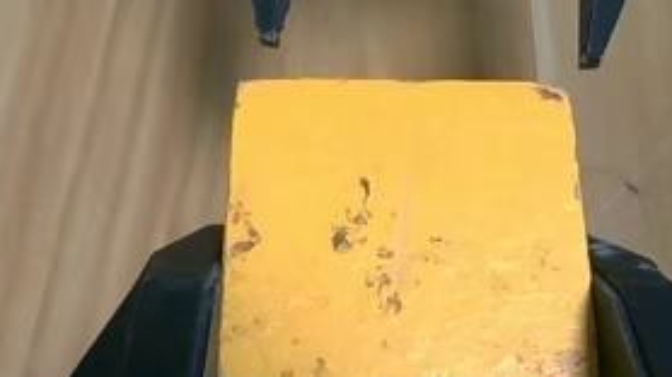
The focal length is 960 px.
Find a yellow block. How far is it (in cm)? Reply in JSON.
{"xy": [402, 252], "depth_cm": 10.4}
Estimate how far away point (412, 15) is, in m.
0.322
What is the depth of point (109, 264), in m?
0.262
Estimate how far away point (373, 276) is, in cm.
10.3
